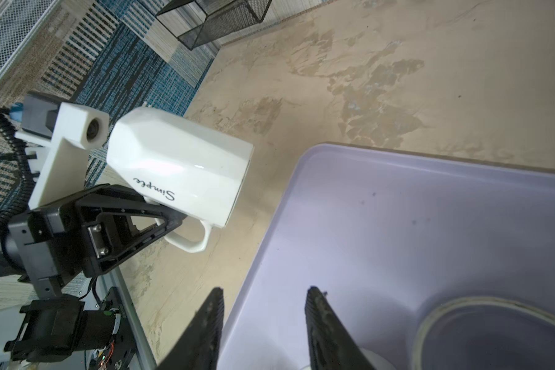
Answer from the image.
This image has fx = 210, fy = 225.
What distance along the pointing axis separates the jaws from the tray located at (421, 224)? 9.6cm
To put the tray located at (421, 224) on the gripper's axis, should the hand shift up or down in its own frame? down
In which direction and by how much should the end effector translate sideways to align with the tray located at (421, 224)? right by 15.1cm
